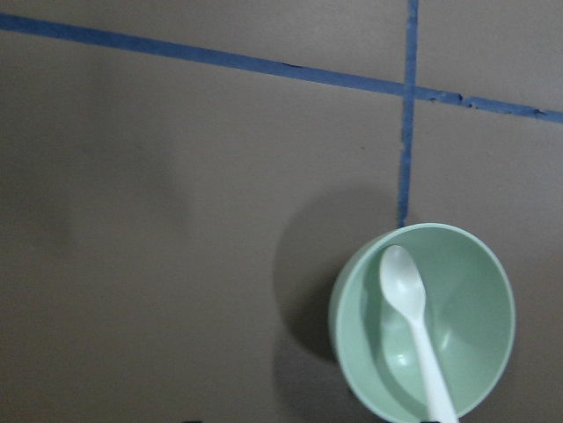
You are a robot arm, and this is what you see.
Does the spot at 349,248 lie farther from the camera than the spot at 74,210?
yes
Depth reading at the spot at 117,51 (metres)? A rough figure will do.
0.27
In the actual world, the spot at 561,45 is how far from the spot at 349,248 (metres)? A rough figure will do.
0.27
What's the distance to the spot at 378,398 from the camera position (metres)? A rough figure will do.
0.27
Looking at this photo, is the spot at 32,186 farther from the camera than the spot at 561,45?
no
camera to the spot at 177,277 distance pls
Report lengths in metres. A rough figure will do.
0.28
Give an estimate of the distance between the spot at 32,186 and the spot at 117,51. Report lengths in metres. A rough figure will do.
0.10
